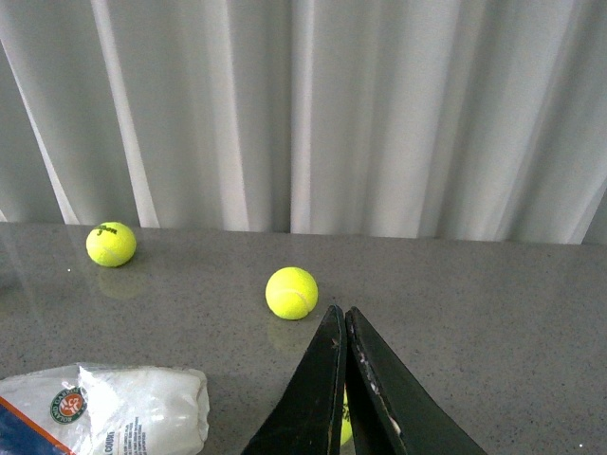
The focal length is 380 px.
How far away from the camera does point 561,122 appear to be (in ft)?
2.041

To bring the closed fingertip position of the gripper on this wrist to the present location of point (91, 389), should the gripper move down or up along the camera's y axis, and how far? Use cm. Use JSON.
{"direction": "down", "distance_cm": 10.7}

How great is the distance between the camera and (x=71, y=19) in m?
0.558

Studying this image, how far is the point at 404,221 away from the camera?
70.2 cm

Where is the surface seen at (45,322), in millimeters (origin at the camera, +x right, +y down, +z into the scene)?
(-341, 120, 493)

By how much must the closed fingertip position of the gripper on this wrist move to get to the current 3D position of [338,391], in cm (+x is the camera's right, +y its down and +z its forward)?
(-0.1, 0.7, -3.0)

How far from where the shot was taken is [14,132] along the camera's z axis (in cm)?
64.6

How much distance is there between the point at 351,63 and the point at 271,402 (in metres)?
0.480

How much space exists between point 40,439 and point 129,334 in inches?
7.86

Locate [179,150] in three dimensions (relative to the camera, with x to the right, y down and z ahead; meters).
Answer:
(-0.218, -0.144, 0.661)

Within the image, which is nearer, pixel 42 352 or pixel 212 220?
pixel 42 352

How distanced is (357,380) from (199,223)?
0.708 metres

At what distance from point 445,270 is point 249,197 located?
35.8 cm

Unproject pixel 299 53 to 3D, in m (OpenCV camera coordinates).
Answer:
(-0.007, -0.259, 0.546)

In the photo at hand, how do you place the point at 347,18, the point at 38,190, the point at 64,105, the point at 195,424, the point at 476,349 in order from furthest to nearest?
1. the point at 38,190
2. the point at 64,105
3. the point at 347,18
4. the point at 476,349
5. the point at 195,424

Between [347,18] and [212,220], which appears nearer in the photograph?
[347,18]

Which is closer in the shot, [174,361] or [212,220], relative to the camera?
[174,361]

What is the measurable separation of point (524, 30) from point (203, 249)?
1.963ft

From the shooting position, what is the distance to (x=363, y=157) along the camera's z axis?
0.665 metres

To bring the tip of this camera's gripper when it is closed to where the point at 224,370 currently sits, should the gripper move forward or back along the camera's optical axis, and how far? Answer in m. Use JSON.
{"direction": "forward", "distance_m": 0.331}

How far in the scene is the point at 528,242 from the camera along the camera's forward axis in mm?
751

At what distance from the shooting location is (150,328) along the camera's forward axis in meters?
0.487

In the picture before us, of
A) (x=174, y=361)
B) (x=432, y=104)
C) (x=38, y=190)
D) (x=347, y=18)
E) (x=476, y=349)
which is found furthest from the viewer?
(x=38, y=190)

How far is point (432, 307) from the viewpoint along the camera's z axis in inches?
21.30

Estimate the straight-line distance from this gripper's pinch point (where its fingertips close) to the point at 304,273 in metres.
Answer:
0.402

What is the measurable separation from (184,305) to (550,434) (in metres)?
0.453

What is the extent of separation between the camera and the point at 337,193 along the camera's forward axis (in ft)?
2.258
